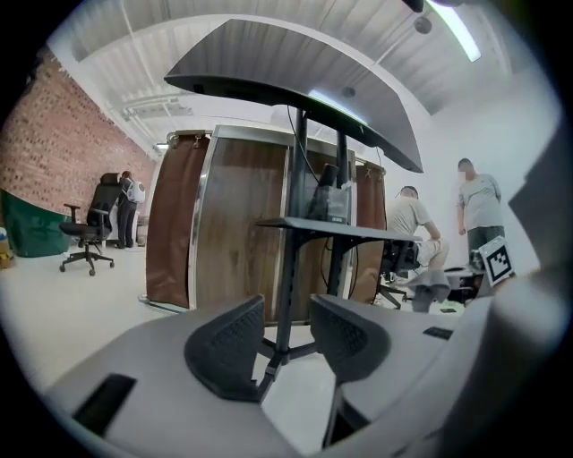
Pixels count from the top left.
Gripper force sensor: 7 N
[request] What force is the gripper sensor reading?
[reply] 7 N
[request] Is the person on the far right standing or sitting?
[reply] The person on the far right is standing.
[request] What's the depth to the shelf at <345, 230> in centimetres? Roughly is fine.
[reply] roughly 21 cm
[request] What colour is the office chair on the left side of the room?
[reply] The office chair on the left is black.
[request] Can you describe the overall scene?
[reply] This is a fisheye view of an indoor workspace with a pale floor, a brick wall on one side and a white ceiling. A wheeled stand holding a large screen is in the middle, in front of brown partition panels. A few people and office chairs are around the room, and the gripper's dark fingers are at the bottom.
